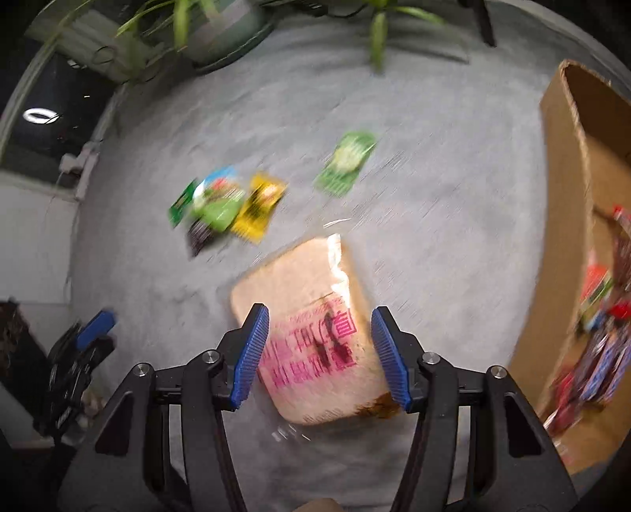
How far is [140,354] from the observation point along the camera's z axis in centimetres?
24.1

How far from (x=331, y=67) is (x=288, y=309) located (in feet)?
0.711

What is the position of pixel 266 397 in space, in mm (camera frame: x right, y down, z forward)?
(-42, 122, 170)

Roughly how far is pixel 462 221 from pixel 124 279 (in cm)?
40.4

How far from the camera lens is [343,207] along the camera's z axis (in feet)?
0.543

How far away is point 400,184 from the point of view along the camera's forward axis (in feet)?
0.501

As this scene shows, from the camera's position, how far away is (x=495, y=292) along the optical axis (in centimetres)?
12.2

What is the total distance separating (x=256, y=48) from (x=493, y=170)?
30.9 centimetres

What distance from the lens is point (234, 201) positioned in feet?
0.611

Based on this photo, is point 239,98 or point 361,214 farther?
point 239,98

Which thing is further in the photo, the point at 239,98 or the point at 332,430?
the point at 239,98

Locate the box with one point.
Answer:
(568, 197)

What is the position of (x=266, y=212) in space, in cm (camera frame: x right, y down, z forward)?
(-3.9, -2.9, 18.3)

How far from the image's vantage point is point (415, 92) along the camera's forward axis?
153mm

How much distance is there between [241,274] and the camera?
190 mm

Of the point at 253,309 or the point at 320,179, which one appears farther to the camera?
the point at 320,179

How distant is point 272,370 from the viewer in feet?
0.450

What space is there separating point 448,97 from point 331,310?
0.594 feet
